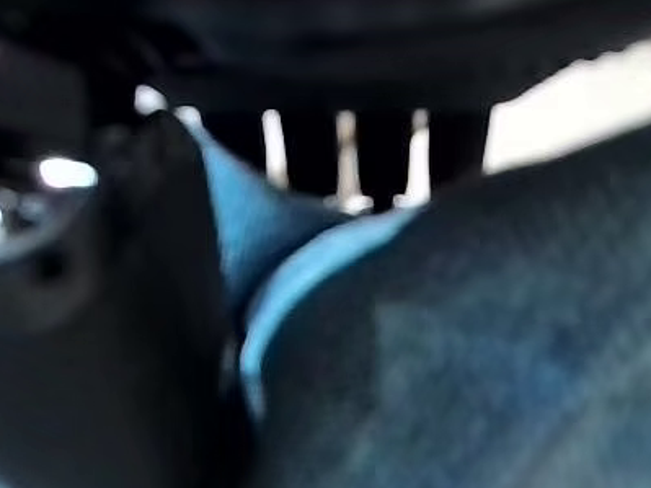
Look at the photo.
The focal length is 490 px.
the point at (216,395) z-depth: 75 mm
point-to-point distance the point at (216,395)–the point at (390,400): 30 mm
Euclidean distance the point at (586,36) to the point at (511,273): 47 mm
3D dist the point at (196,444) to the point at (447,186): 64 mm
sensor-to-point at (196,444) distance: 74 mm
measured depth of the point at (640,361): 92 mm
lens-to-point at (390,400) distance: 87 mm
